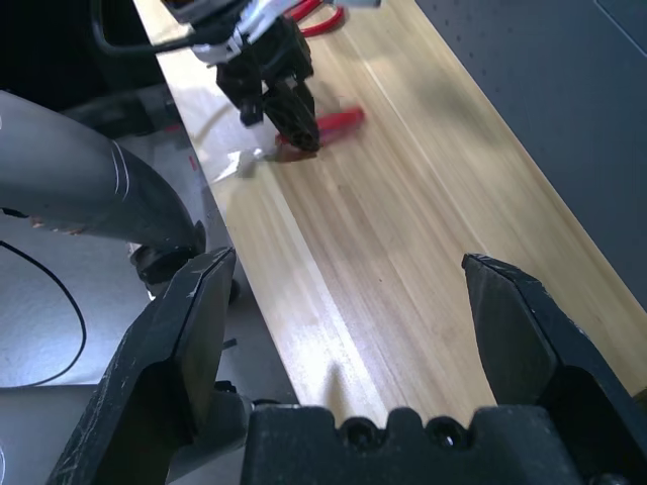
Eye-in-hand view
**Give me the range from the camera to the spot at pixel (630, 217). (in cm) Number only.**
31.6

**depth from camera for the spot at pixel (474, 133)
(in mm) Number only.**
387

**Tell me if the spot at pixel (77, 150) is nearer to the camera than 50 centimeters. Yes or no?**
yes

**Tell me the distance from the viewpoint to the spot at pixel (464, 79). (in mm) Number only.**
414

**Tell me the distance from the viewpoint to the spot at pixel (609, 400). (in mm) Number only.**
70

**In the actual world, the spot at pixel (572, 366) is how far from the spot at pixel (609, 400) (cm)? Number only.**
0.8

